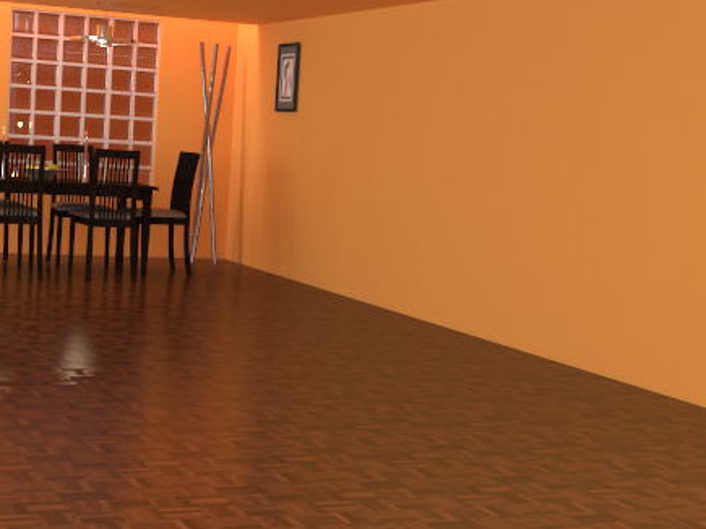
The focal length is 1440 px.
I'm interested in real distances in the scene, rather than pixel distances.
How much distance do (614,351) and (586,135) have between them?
0.97 meters

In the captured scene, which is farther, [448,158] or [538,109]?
[448,158]

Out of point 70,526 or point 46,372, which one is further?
point 46,372

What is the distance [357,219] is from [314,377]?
9.83 feet

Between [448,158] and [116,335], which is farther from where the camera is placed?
[448,158]

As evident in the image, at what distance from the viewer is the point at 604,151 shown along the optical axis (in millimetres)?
6283

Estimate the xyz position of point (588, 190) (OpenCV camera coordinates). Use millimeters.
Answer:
(1035, -325, 6389)

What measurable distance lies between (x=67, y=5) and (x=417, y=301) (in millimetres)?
3381

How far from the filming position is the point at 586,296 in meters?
6.38

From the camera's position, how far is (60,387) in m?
5.13

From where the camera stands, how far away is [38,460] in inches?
157

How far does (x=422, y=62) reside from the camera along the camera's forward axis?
7.89 m

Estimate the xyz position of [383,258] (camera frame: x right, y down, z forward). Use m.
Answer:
(0.18, -0.03, 8.27)

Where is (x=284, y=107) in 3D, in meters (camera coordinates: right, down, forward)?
(-0.46, -1.05, 9.70)

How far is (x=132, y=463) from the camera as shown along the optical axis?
13.2ft

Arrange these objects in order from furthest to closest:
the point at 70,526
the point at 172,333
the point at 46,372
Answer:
the point at 172,333 → the point at 46,372 → the point at 70,526

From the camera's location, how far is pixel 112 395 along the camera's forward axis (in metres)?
5.04

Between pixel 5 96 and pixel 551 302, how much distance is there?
4916 millimetres

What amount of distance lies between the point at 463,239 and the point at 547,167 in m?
0.85

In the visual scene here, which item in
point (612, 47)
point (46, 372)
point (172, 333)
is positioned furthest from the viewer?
point (172, 333)

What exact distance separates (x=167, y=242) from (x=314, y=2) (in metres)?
2.91

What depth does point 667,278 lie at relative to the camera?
5.85m

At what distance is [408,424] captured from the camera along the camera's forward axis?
488cm
